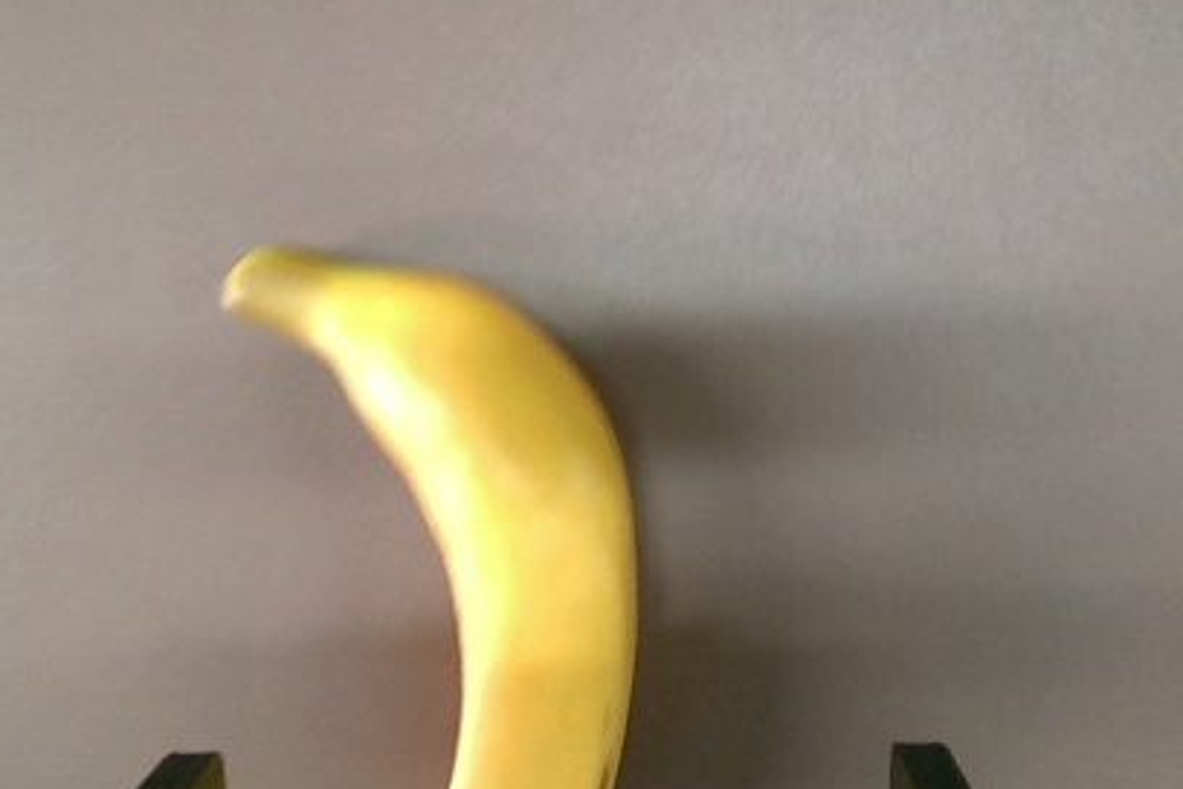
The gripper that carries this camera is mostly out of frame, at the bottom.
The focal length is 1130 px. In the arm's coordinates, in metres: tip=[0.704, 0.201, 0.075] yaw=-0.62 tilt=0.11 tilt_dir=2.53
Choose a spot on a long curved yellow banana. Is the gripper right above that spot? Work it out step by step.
Long curved yellow banana: at (462, 387)
Going straight down, the gripper lands at: (610, 651)
Gap right in the image ≈ -0.028 m
Gap up in the image ≈ 0.051 m
Image right, in the arm's axes = (cos(yaw), sin(yaw)) = (cos(-0.62), sin(-0.62)) = (0.814, -0.581)
Image up, in the arm's axes = (-sin(yaw), cos(yaw)) = (0.581, 0.814)
Move = gap right × image right + gap up × image up = -0.028 × (0.814, -0.581) + 0.051 × (0.581, 0.814) = (0.007, 0.058) m
New position = tip + move = (0.704, 0.201) + (0.007, 0.058) = (0.711, 0.259) m
Length of the move = √(0.007² + 0.058²) = 0.058 m
Lined up (within 0.02 m)? 0.058 ≥ 0.02, so no
